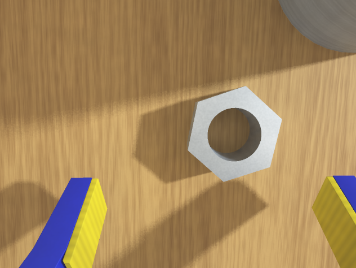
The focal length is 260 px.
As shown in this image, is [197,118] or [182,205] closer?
[197,118]

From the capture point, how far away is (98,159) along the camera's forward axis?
117 mm

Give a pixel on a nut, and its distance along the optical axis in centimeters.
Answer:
(255,143), 10.3 centimeters

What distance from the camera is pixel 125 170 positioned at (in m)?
0.118

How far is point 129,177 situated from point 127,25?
66 millimetres

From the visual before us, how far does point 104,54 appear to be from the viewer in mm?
112

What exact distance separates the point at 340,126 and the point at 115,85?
0.329 ft

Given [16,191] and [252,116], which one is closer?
[252,116]

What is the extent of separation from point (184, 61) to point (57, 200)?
0.085 meters

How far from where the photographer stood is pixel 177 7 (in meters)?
0.109

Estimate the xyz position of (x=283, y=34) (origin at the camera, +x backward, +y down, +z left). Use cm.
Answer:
(-11.0, -4.2, -4.4)

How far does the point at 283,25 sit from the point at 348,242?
0.084 m

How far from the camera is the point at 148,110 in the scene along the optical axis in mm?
115

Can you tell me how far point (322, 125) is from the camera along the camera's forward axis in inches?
4.51

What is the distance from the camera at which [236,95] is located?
9.7 cm

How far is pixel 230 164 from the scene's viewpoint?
0.327 ft

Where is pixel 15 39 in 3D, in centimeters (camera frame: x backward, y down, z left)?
(-11.2, -4.0, 7.0)
